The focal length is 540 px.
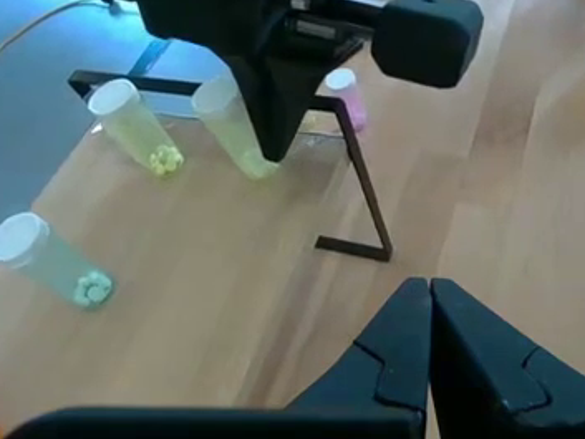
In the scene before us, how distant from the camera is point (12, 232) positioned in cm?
27.6

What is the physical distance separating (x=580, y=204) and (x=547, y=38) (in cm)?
20.9

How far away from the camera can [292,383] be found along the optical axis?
40.9 centimetres

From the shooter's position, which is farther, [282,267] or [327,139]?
[327,139]

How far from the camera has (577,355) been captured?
34.7 centimetres

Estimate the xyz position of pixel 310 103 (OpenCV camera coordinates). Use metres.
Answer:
(0.011, -0.065, 0.301)

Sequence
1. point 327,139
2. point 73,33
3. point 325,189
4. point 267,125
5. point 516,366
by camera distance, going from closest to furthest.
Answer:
point 516,366 < point 267,125 < point 325,189 < point 327,139 < point 73,33

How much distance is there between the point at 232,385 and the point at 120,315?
0.269 ft

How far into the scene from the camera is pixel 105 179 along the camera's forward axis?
0.37 metres

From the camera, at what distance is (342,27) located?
0.24m

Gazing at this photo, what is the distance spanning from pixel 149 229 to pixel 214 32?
16.0 cm

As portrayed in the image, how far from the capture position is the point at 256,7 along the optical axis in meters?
0.19

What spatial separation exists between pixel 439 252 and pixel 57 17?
2.67m

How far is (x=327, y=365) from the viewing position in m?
0.41

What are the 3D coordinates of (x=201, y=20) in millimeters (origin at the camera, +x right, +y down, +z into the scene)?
(-32, -73, 202)

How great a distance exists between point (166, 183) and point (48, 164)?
6.088ft

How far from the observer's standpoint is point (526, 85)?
1.615 feet

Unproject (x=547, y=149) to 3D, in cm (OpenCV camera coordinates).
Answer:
(22.5, -6.2, 44.5)

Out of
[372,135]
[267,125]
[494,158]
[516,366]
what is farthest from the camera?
[372,135]

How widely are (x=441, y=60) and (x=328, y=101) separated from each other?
95mm

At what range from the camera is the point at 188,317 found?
29.2cm

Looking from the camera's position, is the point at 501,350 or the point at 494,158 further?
the point at 494,158

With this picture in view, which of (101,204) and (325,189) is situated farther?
(101,204)
